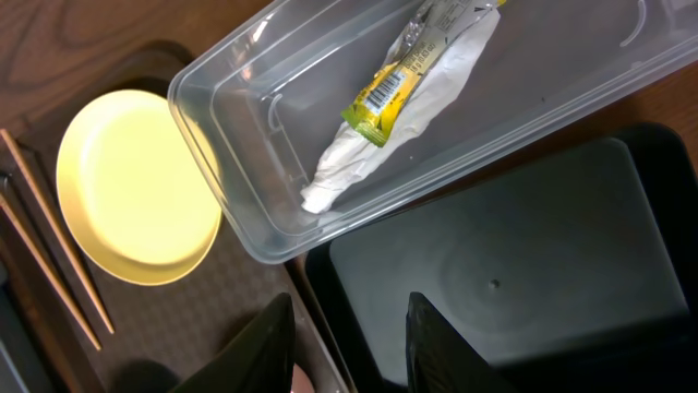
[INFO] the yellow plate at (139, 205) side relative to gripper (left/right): Left.
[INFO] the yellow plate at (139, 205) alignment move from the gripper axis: Left: 8.3 inches / down: 3.4 inches.
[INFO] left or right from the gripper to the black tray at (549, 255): Right.
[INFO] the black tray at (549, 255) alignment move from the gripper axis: Right: 6.3 inches / down: 3.5 inches.
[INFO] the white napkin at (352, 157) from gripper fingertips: 7.7 inches.
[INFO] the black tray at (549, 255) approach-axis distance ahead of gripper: 6.4 inches.
